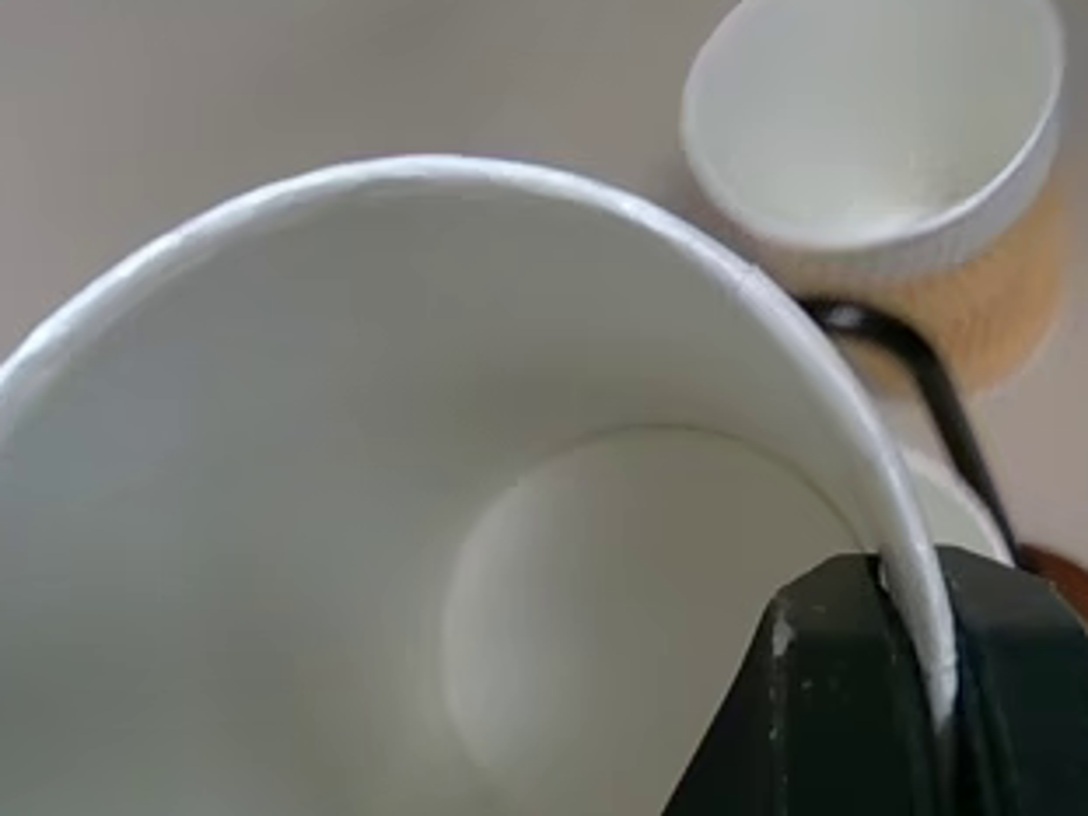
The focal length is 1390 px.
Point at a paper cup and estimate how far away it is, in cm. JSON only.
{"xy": [848, 92], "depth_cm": 29.5}
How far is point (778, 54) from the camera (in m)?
0.294
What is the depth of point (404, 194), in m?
0.078
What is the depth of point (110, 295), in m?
0.084
